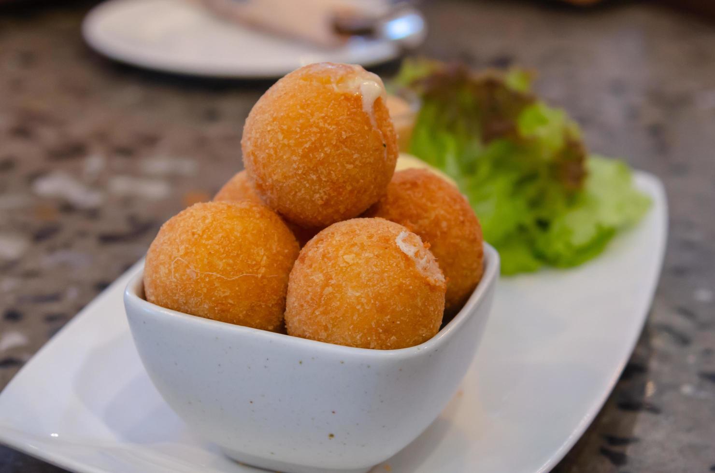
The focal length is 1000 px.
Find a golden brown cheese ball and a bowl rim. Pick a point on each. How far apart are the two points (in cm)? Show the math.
Golden brown cheese ball: pixel (321, 144), depth: about 24.7 cm
Bowl rim: pixel (324, 345), depth: about 23.1 cm
Difference in the image plane: about 4.8 cm
Depth difference = 24.7 - 23.1 = 1.6 cm
Total distance = sqrt(difference in the image plane^2 + depth difference^2) = sqrt(4.8^2 + 1.6^2) = 5.1 cm
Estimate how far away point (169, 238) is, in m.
0.249
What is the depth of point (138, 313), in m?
0.243
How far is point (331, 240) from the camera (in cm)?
24.3
